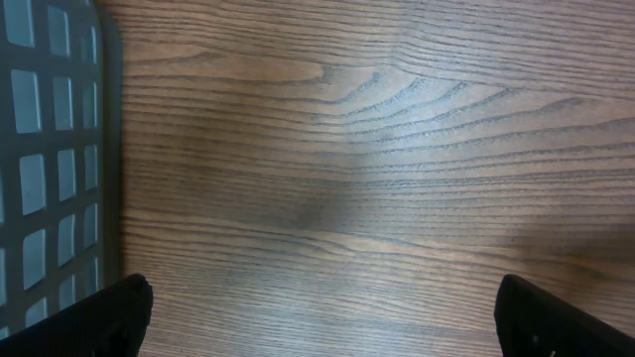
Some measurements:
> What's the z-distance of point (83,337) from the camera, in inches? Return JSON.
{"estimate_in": 2.7}
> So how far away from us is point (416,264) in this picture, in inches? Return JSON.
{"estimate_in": 10.1}
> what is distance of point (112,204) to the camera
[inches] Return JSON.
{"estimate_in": 9.1}
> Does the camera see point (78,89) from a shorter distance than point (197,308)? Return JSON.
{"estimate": true}
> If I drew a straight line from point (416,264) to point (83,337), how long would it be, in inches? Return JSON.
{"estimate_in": 9.0}
